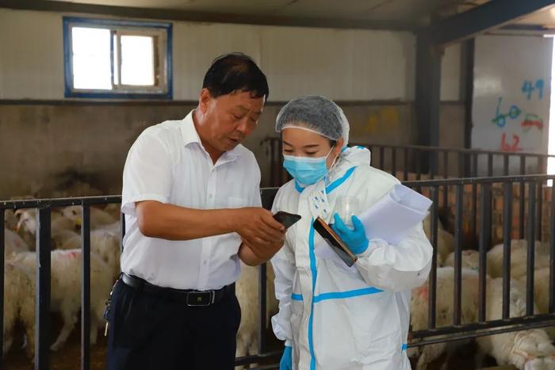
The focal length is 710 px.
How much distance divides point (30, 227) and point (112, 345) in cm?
518

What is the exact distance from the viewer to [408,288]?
2.34 metres

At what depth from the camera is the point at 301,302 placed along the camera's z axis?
239 centimetres

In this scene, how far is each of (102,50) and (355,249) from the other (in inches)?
321

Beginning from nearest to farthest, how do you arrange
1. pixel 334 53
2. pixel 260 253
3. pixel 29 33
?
1. pixel 260 253
2. pixel 29 33
3. pixel 334 53

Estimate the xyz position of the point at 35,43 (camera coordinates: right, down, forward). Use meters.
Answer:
(-3.12, -1.82, 9.22)

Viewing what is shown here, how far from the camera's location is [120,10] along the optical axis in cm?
956

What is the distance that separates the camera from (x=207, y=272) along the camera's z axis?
221 centimetres

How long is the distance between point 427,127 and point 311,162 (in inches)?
359

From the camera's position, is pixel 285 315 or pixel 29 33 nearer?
pixel 285 315

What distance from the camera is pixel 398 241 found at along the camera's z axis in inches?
90.0

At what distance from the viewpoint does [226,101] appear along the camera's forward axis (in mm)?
2084

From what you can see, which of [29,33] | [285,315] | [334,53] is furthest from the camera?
[334,53]

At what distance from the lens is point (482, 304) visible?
13.7 feet

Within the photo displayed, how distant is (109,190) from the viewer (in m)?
9.93

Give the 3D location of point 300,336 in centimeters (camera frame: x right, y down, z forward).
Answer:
(8, 50, 237)

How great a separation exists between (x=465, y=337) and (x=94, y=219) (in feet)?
16.4

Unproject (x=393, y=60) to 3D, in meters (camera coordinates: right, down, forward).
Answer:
(1.85, -1.98, 11.36)

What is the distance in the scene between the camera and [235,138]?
84.5 inches

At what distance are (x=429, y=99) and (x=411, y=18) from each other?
1.29m

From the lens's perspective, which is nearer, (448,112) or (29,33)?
(29,33)

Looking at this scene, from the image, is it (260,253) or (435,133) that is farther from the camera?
(435,133)

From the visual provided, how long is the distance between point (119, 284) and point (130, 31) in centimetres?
795
